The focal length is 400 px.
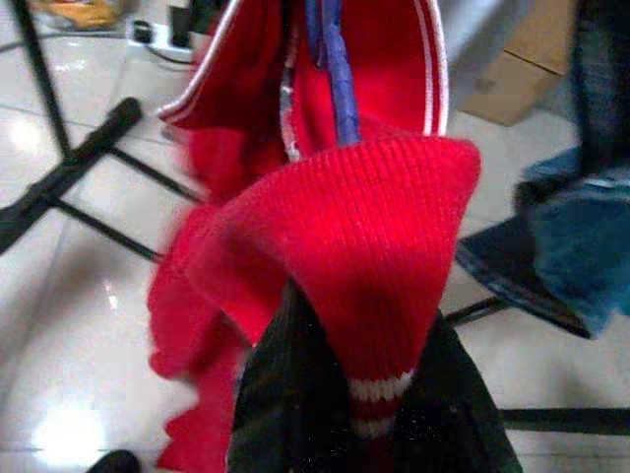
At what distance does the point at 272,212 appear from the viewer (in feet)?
0.212

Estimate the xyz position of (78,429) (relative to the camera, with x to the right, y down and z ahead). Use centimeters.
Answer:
(-35.9, 29.9, 60.8)

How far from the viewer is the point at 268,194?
65 millimetres

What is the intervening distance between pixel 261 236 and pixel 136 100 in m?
0.877

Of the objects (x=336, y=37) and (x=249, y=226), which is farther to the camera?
(x=336, y=37)

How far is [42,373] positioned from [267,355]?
0.722m

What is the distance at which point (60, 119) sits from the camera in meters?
0.646

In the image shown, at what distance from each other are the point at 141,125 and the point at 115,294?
1.199 ft

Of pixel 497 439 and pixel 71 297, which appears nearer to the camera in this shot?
pixel 497 439

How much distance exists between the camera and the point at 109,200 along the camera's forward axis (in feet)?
2.481

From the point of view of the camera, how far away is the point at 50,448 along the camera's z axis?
589 mm

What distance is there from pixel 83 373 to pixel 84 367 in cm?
1.0

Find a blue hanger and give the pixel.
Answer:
(334, 69)

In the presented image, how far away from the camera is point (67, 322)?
65.7 cm

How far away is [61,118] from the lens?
64.8 centimetres

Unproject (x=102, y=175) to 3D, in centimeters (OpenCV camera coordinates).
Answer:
(-40.8, -11.0, 77.2)

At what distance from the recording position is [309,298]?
0.062 meters

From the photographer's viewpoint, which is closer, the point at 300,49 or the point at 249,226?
the point at 249,226
